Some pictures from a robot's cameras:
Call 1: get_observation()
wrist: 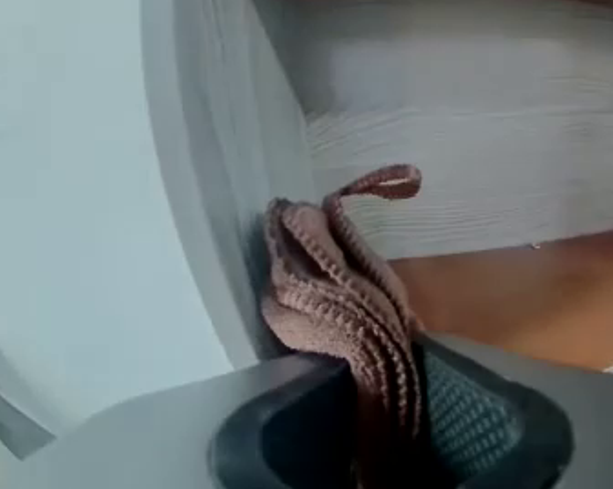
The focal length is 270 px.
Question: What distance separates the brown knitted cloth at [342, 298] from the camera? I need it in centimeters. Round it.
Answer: 9cm

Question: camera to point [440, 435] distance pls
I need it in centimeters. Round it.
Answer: 8cm

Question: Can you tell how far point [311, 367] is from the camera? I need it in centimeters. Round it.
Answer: 9cm

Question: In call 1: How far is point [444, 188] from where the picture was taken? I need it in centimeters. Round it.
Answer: 18cm

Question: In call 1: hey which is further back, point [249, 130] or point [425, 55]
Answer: point [425, 55]

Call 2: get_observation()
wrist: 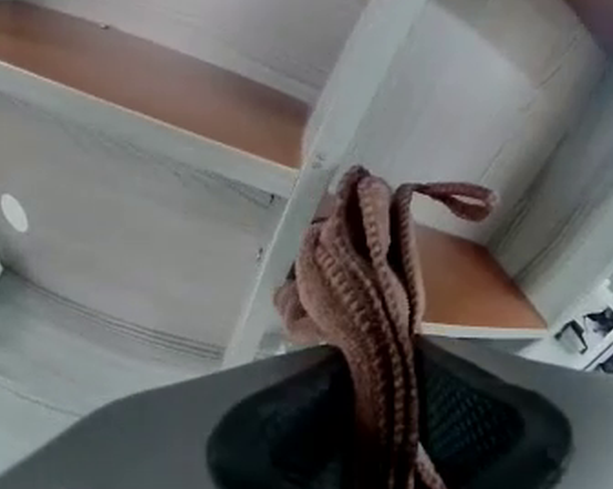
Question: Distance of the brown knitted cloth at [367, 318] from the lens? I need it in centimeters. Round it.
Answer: 9cm

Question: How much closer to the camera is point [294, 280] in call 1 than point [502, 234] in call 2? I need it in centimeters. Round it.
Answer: 17cm

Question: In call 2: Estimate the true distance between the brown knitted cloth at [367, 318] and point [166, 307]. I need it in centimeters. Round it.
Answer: 33cm

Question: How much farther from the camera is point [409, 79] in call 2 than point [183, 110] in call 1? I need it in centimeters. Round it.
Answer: 11cm

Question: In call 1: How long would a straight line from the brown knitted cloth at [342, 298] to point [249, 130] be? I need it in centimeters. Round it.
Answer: 7cm

